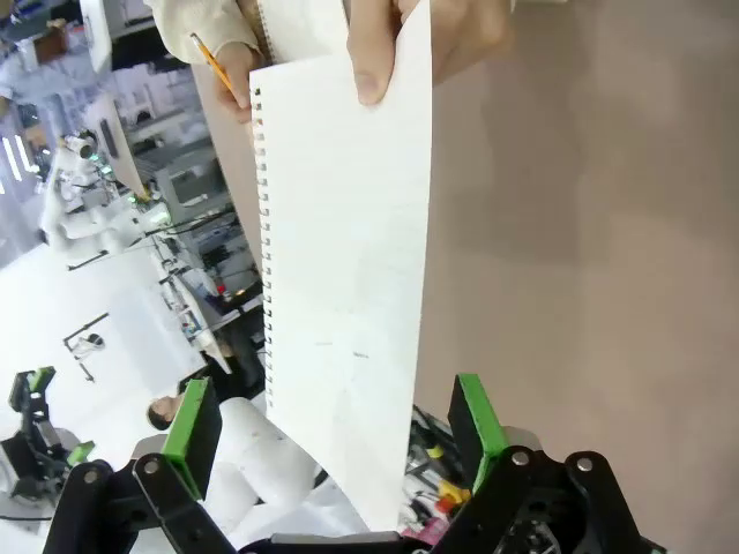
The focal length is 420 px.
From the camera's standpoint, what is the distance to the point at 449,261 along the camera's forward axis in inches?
15.33

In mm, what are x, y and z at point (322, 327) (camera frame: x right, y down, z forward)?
(-24, 20, 211)

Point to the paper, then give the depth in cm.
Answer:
[348,266], 19.4 cm

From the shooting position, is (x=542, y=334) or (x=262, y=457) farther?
(x=262, y=457)

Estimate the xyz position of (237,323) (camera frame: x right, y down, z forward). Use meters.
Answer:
(-0.877, 0.238, 2.673)

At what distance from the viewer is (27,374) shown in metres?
0.348

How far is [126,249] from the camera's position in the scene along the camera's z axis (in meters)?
2.211

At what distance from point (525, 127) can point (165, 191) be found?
6.756 ft

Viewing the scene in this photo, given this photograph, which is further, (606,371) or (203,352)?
(203,352)

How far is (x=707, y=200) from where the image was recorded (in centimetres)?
18.1

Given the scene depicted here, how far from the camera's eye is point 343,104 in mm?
183

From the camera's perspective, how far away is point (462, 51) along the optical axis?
6.63 inches

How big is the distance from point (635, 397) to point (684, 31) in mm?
269

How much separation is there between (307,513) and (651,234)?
1.290 m

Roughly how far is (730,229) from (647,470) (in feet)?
0.801

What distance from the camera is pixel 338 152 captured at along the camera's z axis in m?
0.188

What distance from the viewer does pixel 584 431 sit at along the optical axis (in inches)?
13.76

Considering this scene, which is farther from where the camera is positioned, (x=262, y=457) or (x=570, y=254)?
(x=262, y=457)
